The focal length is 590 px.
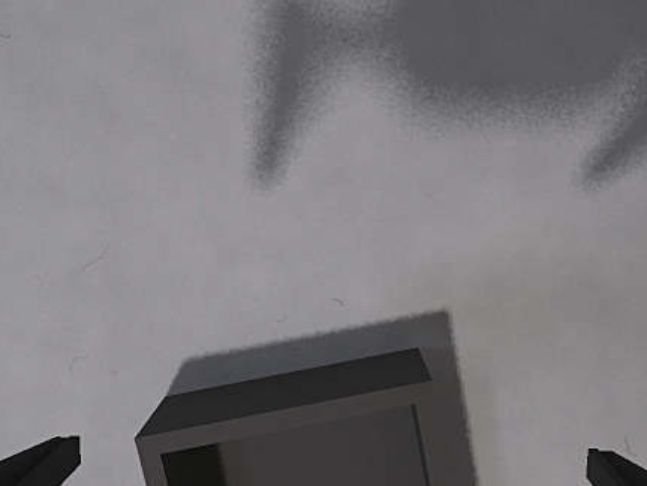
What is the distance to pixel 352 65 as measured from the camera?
202mm

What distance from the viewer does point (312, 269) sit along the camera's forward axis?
21.2cm

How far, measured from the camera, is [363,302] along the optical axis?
0.700 feet

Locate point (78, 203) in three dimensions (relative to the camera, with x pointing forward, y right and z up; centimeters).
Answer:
(21.1, -8.5, 1.4)

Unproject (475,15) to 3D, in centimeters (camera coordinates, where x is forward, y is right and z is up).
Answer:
(19.9, 5.2, 7.8)

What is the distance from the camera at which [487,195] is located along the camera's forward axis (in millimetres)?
207

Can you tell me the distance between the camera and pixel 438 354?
0.215 metres

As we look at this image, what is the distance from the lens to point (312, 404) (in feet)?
0.604

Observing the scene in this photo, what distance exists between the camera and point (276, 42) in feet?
0.662

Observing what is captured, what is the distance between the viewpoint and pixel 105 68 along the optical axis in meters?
0.204

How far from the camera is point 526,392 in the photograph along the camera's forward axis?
0.217 meters
